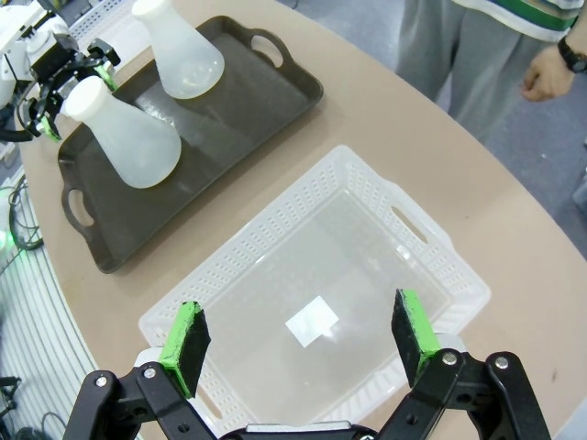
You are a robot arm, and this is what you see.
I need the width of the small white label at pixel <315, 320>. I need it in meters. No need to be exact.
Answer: Approximately 0.05 m
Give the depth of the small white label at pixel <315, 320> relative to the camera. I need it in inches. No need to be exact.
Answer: Approximately 14 in
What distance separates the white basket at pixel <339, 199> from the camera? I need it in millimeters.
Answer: Approximately 396 mm
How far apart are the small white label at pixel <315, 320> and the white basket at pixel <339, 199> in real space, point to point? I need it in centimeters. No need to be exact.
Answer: Approximately 15 cm
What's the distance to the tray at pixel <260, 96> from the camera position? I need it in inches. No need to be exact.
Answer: Approximately 18 in
